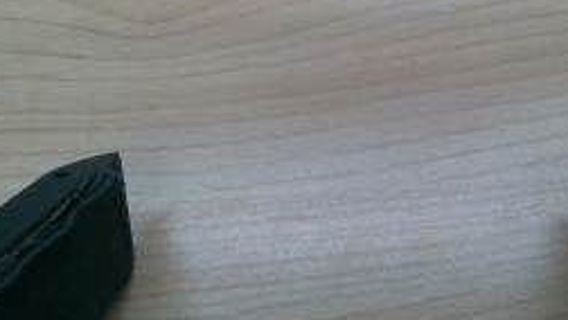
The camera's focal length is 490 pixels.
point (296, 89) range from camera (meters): 0.113
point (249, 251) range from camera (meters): 0.098
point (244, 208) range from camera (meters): 0.102
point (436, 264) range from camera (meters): 0.095
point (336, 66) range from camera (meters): 0.115
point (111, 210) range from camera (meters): 0.080
